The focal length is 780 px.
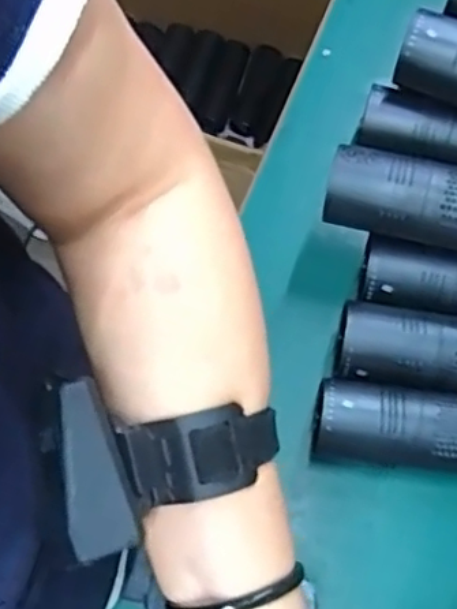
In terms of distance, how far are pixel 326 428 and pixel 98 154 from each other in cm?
29.3

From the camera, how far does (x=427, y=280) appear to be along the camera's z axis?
1.810 ft

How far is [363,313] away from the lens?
0.536 meters

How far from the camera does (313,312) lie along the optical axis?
606mm

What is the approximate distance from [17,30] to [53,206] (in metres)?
0.084

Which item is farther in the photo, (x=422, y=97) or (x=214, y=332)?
(x=422, y=97)

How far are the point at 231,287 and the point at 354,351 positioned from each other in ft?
0.765

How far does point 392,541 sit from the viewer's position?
53.3cm

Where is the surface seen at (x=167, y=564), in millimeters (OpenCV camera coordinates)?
(-26, 110, 324)

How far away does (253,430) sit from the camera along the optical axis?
0.323 meters

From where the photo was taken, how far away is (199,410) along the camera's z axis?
31.2 centimetres

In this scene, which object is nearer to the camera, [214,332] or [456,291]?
[214,332]

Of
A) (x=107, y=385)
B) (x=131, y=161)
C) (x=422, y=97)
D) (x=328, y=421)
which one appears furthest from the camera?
(x=422, y=97)

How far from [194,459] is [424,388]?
0.267m

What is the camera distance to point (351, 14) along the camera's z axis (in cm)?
69.1

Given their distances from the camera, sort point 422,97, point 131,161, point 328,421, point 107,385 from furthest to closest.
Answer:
point 422,97 > point 328,421 > point 107,385 > point 131,161

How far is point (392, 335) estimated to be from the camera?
1.743 feet

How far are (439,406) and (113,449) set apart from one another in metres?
0.280

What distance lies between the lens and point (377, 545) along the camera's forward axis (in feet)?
1.749

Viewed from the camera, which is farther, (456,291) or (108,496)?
(456,291)

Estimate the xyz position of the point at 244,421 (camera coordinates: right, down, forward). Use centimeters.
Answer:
(0.7, 4.8, 32.1)

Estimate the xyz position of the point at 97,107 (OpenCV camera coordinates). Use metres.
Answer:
(-0.044, -0.065, 0.265)

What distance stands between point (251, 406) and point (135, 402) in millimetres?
48
